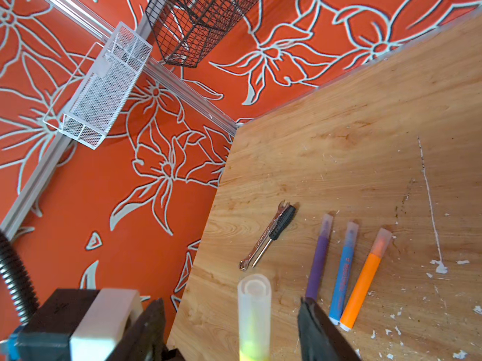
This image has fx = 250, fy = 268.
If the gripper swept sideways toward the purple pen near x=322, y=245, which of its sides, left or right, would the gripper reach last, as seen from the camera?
right

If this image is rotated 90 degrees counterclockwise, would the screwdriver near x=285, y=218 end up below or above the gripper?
above

